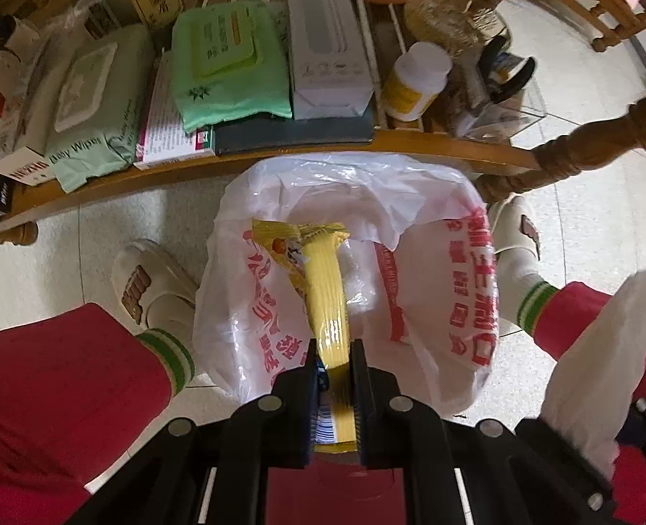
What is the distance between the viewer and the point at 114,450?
0.14 m

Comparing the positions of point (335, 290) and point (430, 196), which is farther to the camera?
point (430, 196)

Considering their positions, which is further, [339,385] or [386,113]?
[386,113]

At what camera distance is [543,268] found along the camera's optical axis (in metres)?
0.48

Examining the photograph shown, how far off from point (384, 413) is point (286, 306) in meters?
0.27

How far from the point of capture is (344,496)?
0.26m

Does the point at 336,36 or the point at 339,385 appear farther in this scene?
the point at 336,36

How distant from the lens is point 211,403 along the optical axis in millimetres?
427

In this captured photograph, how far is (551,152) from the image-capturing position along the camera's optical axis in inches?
10.47

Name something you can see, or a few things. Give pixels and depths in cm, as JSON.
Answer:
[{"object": "yellow wrapper", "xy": [325, 297], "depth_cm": 10.0}, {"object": "open plastic bag", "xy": [433, 259], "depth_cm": 31.0}]

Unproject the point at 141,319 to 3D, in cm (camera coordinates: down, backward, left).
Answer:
(7.4, -33.2, 24.5)

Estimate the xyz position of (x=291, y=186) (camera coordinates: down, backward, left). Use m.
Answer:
(-0.058, -0.217, 0.024)

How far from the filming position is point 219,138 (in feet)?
0.80

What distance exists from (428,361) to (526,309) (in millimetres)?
180

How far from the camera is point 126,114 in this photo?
20.6cm

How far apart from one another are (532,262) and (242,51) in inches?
18.24

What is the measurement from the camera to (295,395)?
0.09 meters

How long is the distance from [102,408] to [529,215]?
0.61 m
